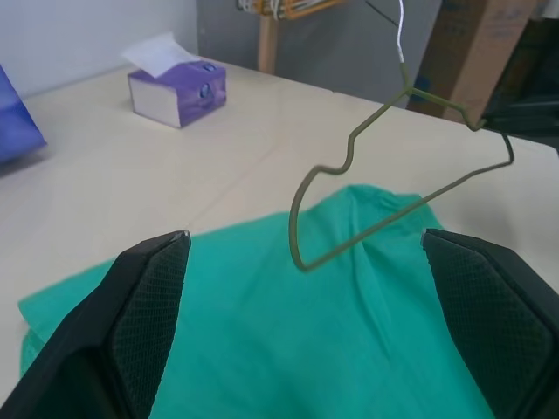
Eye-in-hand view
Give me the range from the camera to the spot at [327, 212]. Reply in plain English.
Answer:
Depth: 12.6 inches.
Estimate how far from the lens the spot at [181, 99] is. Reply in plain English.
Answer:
Around 18.4 inches.
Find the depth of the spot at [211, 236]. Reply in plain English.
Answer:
It's 11.9 inches away.
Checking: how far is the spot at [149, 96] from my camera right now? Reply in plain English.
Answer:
Roughly 18.8 inches.
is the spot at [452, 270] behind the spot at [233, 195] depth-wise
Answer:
no
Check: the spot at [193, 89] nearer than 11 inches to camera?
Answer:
no
